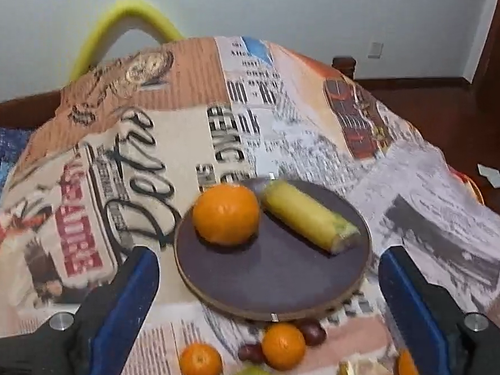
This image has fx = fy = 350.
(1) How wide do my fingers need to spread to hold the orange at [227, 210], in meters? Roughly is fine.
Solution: 0.07 m
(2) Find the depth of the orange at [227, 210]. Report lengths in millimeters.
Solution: 322 mm
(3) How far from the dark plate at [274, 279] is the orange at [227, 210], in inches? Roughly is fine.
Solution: 3 in
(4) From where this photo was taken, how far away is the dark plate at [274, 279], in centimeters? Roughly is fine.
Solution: 31 cm
